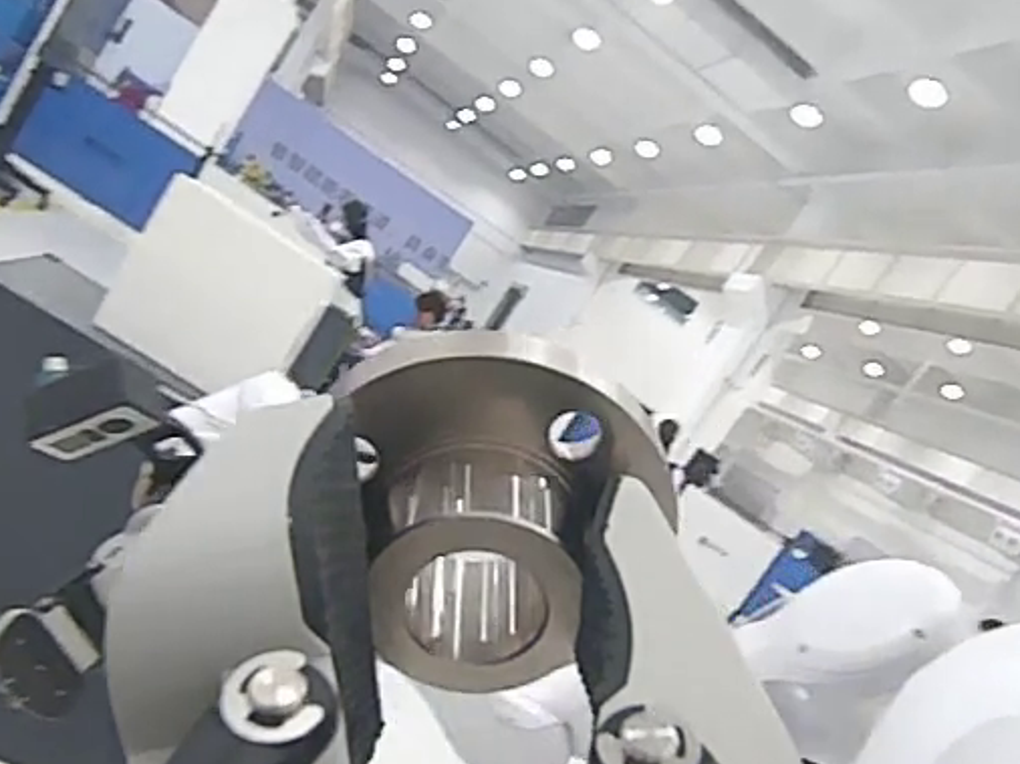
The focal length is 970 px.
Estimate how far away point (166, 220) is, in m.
1.317
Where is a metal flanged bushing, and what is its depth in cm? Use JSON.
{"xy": [488, 436], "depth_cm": 13.3}
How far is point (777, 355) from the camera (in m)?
7.608
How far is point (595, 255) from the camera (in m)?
7.602
